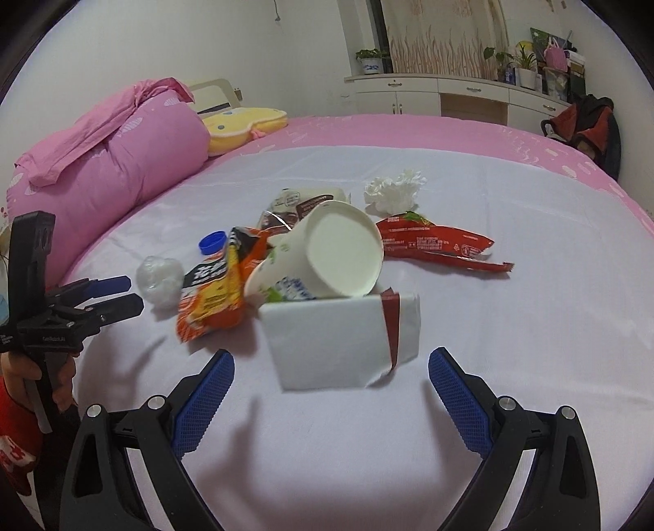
**Which of the white tissue and the red wrapper is at the front, depth-wise?**
red wrapper

**closer to camera: the yellow plush pillow or the paper cup?**
paper cup

**how long the white paper box in real life
Measure in millimetres. Digits only.**
85

**From the yellow plush pillow located at (241, 126), how far is the red wrapper located at (437, 240)? Measure in millimetres. Digits only.**
1064

